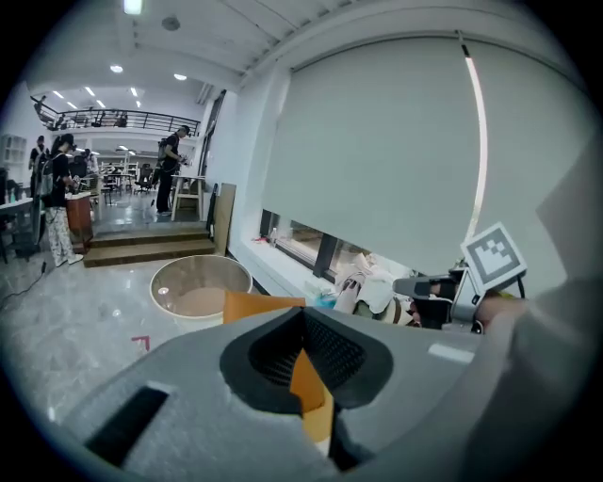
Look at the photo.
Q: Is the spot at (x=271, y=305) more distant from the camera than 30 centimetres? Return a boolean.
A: True
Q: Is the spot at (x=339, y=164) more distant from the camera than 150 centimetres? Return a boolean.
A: False
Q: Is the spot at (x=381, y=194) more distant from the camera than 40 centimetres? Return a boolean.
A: True
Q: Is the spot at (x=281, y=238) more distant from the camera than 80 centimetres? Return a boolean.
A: True
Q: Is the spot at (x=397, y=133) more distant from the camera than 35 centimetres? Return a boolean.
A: True
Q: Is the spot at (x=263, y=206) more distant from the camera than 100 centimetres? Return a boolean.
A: True
